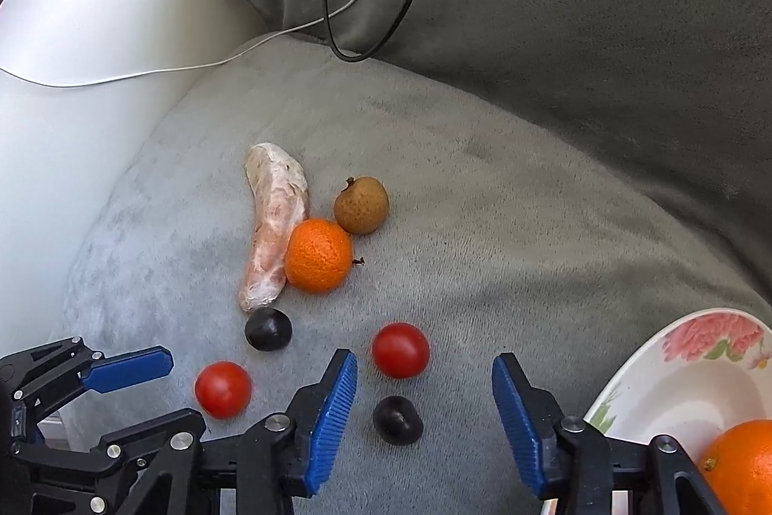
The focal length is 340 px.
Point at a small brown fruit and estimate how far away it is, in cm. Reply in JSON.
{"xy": [363, 204], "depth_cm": 15.8}
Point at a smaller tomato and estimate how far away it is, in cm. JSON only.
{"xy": [222, 388], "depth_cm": 14.0}
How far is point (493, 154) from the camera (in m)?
0.18
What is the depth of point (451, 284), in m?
0.16
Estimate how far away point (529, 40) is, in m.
0.15
